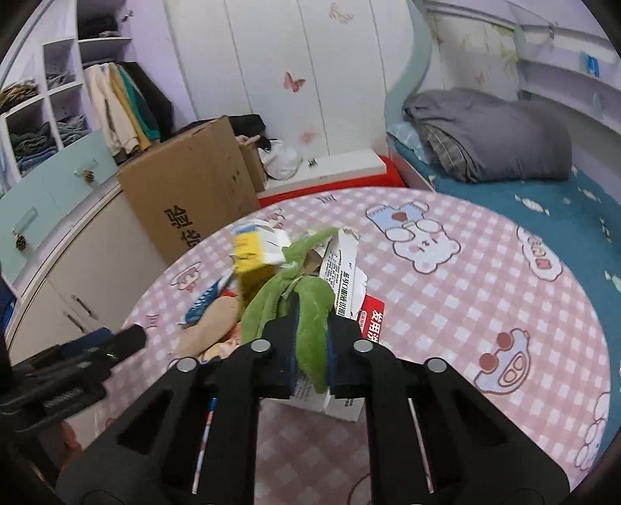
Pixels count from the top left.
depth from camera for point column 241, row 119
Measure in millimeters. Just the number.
1104
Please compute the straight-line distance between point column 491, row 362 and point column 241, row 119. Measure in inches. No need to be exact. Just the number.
52
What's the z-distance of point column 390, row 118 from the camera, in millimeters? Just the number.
1224
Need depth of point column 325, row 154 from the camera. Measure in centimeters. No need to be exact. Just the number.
140
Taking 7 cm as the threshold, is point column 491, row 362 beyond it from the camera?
yes
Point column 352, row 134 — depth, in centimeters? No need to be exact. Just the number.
132
